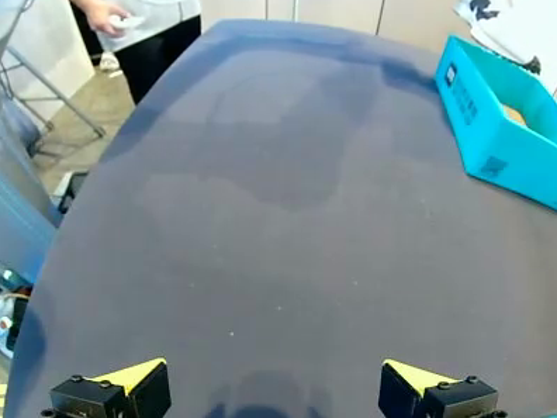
[request] Does point (190, 166) appear closer to the camera than point (35, 168) in this picture?
[reply] yes
[request] which of point (97, 142) and point (210, 235) does the camera see from farther away
[reply] point (97, 142)
[request] How far is point (132, 23) from where the picture was taken? (Unit: cm)
[reply] about 73.5cm
[request] Could you tell me how far apart point (132, 23) and point (190, 166) really are? (Unit: cm)
[reply] about 70.5cm
[request] How much distance separates the camera from point (394, 263)? (Unit: cm)
[reply] about 35.1cm
[request] So how far away from us is point (369, 286) in this picture? (Unit: cm)
[reply] about 33.3cm
